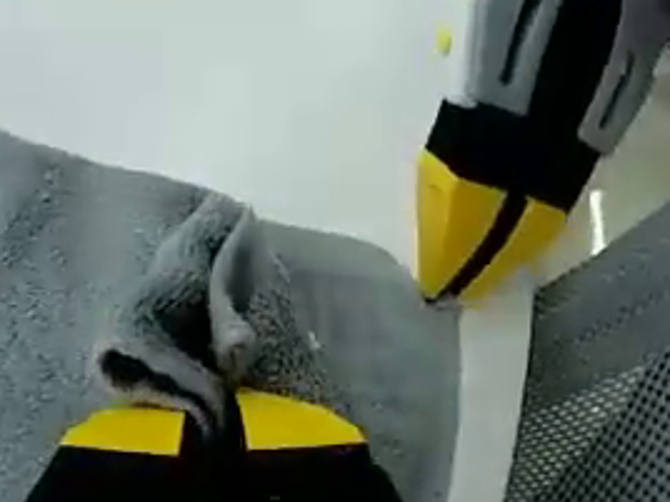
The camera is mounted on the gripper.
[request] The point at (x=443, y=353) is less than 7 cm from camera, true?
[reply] No
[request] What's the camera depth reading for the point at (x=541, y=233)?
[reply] About 17.0 cm
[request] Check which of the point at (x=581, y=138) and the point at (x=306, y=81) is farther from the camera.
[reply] The point at (x=306, y=81)
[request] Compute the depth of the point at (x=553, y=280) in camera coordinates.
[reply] About 20.5 cm
